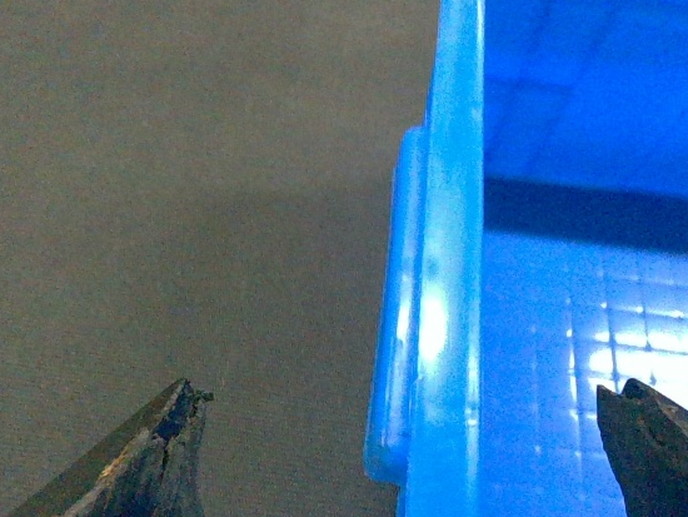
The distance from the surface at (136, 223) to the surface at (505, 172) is 24 cm.
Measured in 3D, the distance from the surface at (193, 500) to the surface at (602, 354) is 26 cm.
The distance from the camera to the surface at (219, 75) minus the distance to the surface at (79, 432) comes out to 14 cm.
